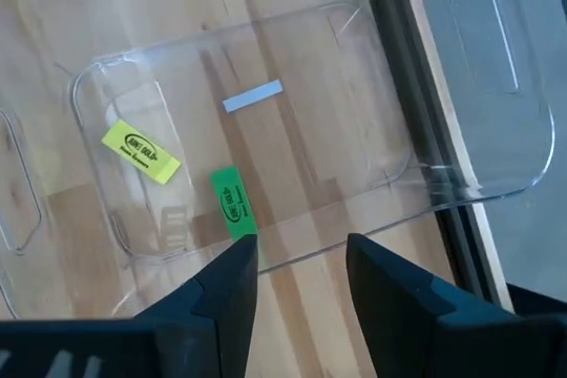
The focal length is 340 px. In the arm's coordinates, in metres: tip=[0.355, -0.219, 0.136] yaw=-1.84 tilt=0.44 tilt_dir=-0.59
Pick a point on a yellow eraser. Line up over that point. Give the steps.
Yellow eraser: at (142, 152)
Where the gripper would land: (260, 226)
Offset right in the picture ≈ -0.083 m
Offset up in the picture ≈ 0.051 m
Picture right, in the arm's axes = (cos(yaw), sin(yaw)) = (cos(-1.84), sin(-1.84)) = (-0.266, -0.964)
Picture up, in the arm's axes = (-sin(yaw), cos(yaw)) = (0.964, -0.266)
Move = offset right × picture right + offset up × picture up = -0.083 × (-0.266, -0.964) + 0.051 × (0.964, -0.266) = (0.071, 0.066) m
New position = tip + move = (0.355, -0.219) + (0.071, 0.066) = (0.426, -0.153) m
Distance to move = √(0.071² + 0.066²) = 0.097 m
Lined up already (within 0.02 m)? 0.097 ≥ 0.02, so no
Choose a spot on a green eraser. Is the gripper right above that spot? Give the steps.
Green eraser: at (233, 202)
Where the gripper would land: (260, 226)
Offset right in the picture ≈ -0.020 m
Offset up in the picture ≈ 0.017 m
Picture right, in the arm's axes = (cos(yaw), sin(yaw)) = (cos(-1.84), sin(-1.84)) = (-0.266, -0.964)
Picture up, in the arm's axes = (-sin(yaw), cos(yaw)) = (0.964, -0.266)
Move = offset right × picture right + offset up × picture up = -0.020 × (-0.266, -0.964) + 0.017 × (0.964, -0.266) = (0.022, 0.015) m
New position = tip + move = (0.355, -0.219) + (0.022, 0.015) = (0.377, -0.204) m
Distance to move = √(0.022² + 0.015²) = 0.027 m
Lined up (within 0.02 m)? 0.027 ≥ 0.02, so no
